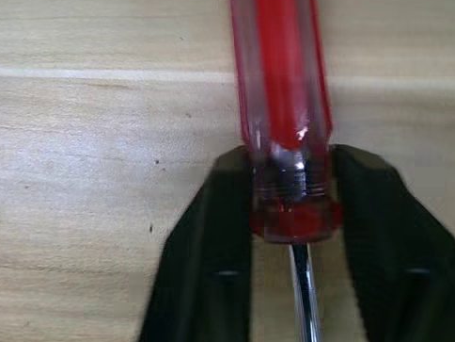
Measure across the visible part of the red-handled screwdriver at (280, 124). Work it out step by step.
True size ≈ 2.3 cm
Opposite edges: (241, 128), (330, 120)
Size in pixels = √((330 − 241)² + (128 − 120)²) = 89 px
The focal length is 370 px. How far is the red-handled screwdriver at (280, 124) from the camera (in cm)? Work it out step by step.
Depth = focal length × true size / size in pixels = 370 × 2.3 / 89 = 9.6 cm
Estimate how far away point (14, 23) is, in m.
0.118
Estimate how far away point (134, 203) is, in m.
0.109
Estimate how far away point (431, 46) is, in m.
0.113
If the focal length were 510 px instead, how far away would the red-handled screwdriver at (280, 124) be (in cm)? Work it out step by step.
Depth = focal length × true size / size in pixels = 510 × 2.3 / 89 = 13.2 cm
